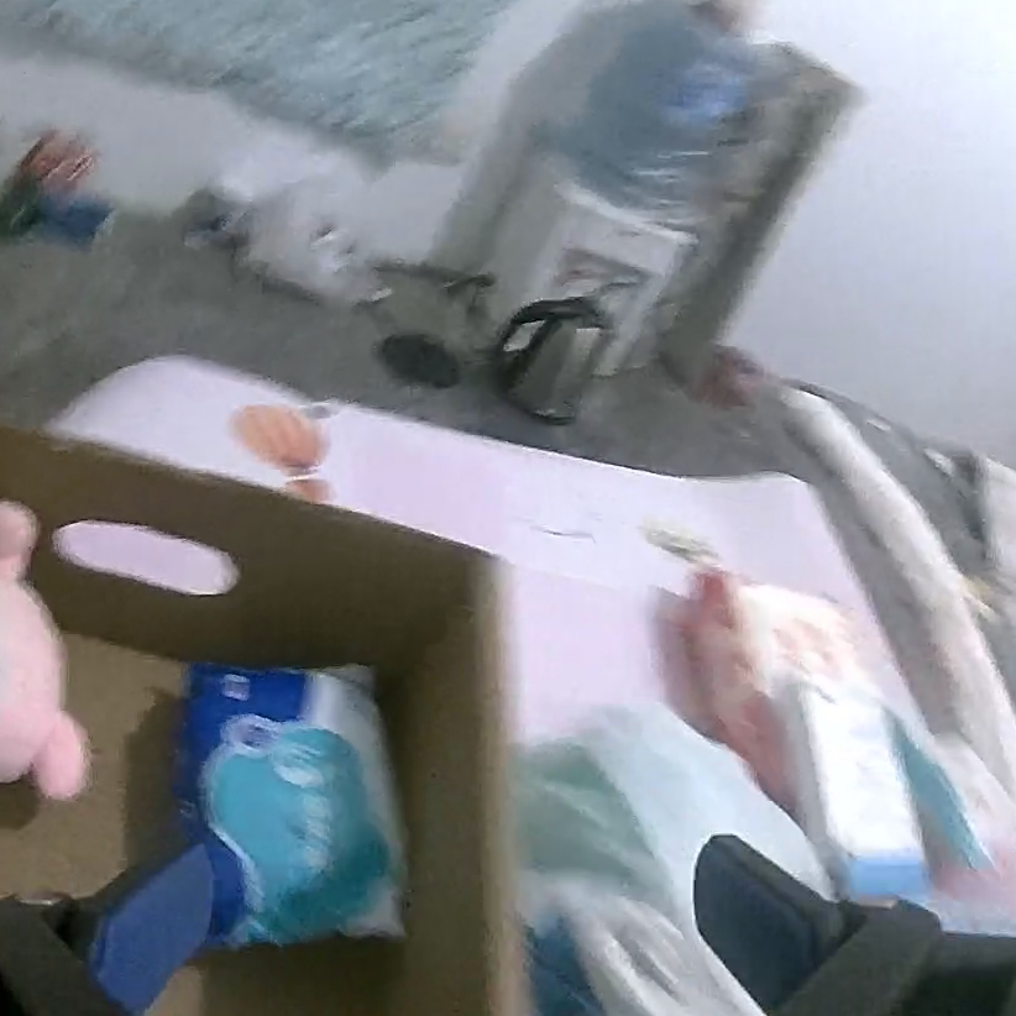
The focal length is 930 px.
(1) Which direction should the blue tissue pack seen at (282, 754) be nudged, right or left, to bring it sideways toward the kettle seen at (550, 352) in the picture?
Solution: right
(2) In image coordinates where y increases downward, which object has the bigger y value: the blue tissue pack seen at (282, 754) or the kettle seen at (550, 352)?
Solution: the blue tissue pack
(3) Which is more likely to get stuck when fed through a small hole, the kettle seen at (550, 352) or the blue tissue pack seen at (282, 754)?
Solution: the kettle
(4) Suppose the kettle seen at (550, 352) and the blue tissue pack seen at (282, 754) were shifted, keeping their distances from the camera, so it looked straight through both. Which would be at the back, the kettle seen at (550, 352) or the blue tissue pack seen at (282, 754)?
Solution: the kettle
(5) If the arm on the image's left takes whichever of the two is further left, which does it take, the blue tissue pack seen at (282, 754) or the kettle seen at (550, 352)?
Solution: the blue tissue pack
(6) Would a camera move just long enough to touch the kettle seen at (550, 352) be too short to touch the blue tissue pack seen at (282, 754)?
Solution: no
